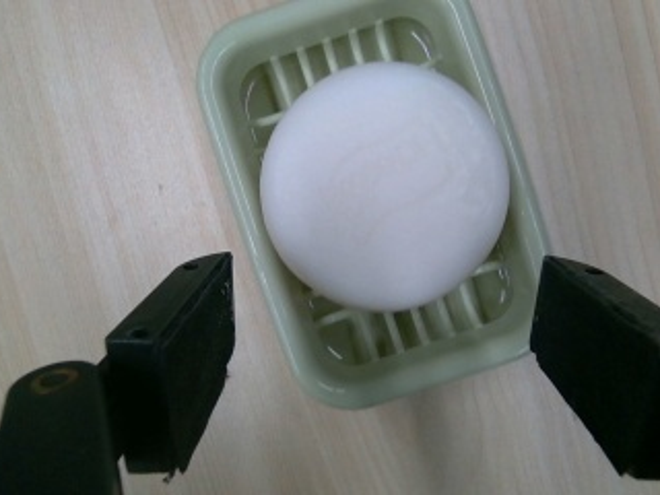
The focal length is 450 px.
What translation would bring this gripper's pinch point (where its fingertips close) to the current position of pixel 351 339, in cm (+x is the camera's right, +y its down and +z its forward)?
(-0.4, 2.4, 3.8)

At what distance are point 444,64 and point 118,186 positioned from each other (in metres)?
0.124

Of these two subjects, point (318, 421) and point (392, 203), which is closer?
point (392, 203)

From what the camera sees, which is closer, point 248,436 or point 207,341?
point 207,341

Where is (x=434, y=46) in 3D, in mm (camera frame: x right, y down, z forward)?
(32, -62, 137)

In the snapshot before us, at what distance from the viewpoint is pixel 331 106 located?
0.363ft

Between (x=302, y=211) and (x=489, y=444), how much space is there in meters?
0.120

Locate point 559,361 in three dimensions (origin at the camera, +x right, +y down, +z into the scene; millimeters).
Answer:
(45, 23, 87)

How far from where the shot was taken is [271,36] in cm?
13.1

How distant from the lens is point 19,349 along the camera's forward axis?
174 millimetres

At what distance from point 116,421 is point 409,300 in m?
0.071

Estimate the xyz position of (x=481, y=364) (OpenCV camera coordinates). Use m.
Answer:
(0.045, 0.035, 0.133)

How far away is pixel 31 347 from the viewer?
0.174 metres

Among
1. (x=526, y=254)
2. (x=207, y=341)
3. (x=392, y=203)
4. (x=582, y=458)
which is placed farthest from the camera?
(x=582, y=458)

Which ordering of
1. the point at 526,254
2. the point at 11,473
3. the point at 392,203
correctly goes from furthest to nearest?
the point at 526,254, the point at 392,203, the point at 11,473

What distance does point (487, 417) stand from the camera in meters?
0.166

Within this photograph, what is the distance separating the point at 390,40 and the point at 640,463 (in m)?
0.127

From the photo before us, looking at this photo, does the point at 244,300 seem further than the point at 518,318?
Yes

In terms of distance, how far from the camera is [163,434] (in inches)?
2.66

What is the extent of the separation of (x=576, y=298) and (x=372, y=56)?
0.324ft

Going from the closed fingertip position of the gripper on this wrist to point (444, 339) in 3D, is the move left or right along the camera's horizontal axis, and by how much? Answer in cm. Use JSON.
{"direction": "right", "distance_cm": 2.6}

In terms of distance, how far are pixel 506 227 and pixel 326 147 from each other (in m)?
0.067

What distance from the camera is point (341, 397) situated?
0.441ft

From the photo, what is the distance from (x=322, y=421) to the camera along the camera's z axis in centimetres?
16.9

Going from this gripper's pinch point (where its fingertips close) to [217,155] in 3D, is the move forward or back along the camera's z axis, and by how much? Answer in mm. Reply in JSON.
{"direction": "forward", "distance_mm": 22}

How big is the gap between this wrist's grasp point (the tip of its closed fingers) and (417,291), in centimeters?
1.2

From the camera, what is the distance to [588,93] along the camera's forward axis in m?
0.160
